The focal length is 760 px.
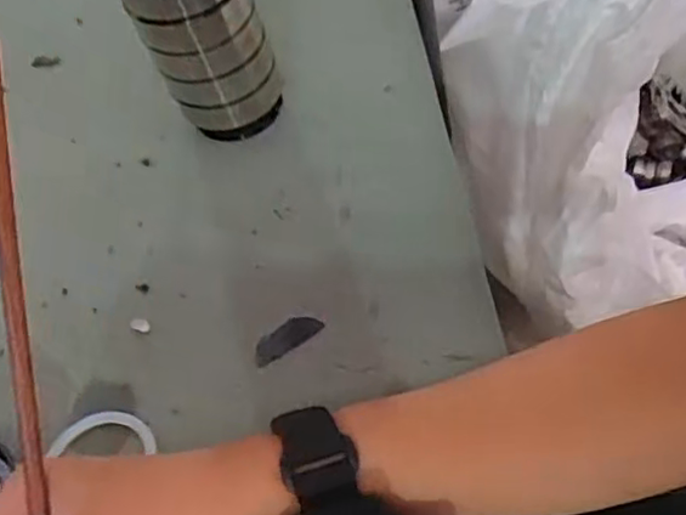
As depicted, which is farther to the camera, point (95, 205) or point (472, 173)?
point (472, 173)

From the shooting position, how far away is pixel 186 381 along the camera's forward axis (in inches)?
15.73

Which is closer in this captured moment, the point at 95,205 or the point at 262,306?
the point at 262,306

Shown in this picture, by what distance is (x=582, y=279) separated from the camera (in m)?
0.66

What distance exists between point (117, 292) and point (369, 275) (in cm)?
14.1

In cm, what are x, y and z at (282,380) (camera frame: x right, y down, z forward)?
(-3.0, 6.3, 39.0)

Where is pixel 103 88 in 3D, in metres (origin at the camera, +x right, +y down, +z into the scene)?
(-0.158, -0.113, 0.548)

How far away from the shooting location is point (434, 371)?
0.38 meters

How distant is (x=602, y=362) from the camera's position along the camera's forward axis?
0.30m

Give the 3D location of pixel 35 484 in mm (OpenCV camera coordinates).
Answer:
(-105, 79, 274)

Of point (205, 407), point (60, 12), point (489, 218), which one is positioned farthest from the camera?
point (489, 218)

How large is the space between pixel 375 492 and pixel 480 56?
47.8cm

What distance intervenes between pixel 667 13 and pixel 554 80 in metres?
0.10

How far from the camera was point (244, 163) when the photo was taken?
0.47m

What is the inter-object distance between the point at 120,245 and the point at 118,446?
12.6 cm

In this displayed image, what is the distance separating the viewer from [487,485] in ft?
0.96

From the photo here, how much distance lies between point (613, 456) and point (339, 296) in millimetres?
173

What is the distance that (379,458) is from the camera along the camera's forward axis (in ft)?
0.93

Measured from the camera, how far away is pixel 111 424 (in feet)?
1.28

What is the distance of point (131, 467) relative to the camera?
0.28 meters

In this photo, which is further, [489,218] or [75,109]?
[489,218]

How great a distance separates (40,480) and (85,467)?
0.01 metres

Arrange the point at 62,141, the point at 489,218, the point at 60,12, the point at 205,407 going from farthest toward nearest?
1. the point at 489,218
2. the point at 60,12
3. the point at 62,141
4. the point at 205,407
